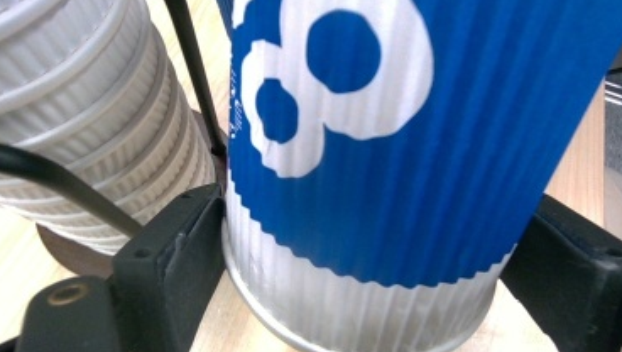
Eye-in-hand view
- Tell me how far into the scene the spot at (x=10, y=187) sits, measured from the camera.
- around 10.7 cm
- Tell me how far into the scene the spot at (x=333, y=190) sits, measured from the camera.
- around 5.3 cm
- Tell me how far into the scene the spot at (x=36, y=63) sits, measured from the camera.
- around 8.0 cm
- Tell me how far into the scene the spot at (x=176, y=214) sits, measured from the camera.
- around 8.0 cm
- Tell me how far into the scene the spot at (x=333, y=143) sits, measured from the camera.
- around 5.0 cm
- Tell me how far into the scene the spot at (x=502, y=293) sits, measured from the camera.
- around 20.4 cm
